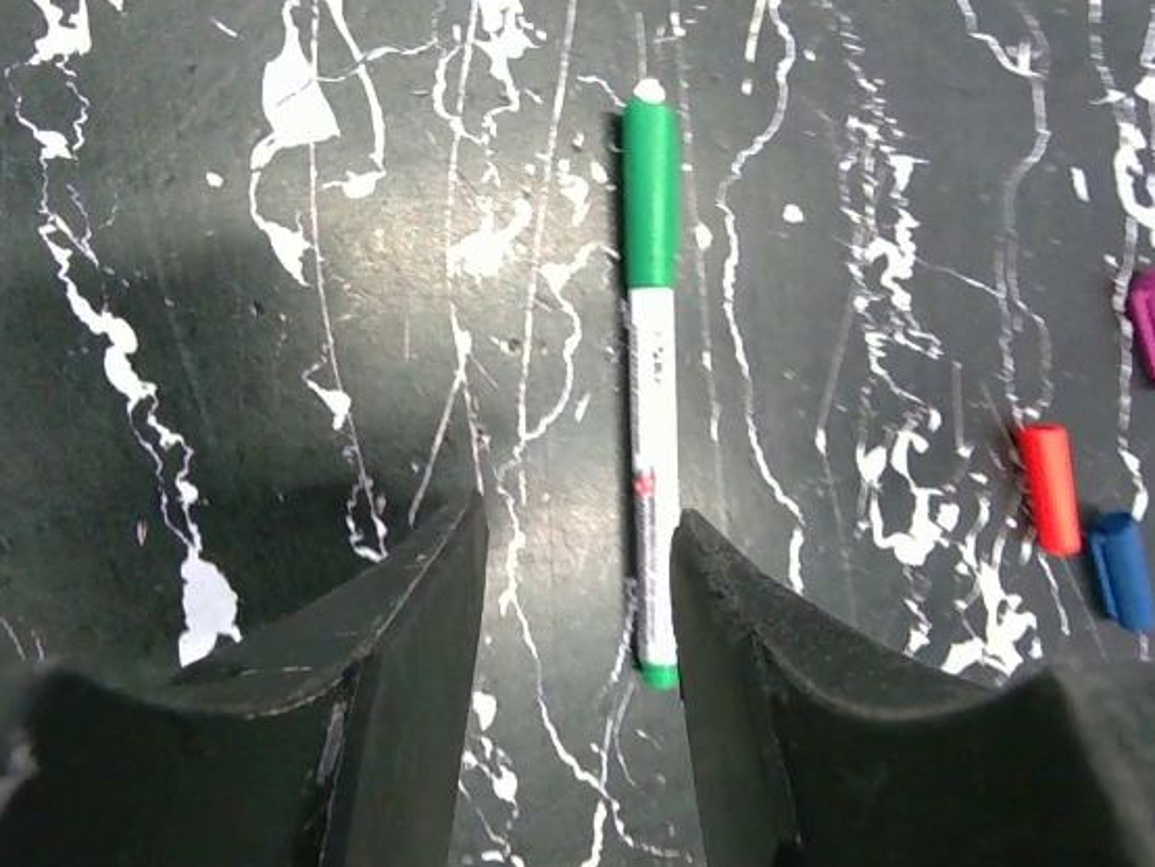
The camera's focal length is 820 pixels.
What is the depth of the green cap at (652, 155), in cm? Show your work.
Real size ≈ 5.0 cm
Edge pixels: (652, 80), (652, 286)
Size in the image = 286 - 80 = 206 px
Distance = focal length × real size / size in the image = 820 × 5.0 / 206 = 19.9 cm
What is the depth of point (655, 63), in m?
0.192
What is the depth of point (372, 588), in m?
0.102
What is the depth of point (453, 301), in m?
0.183
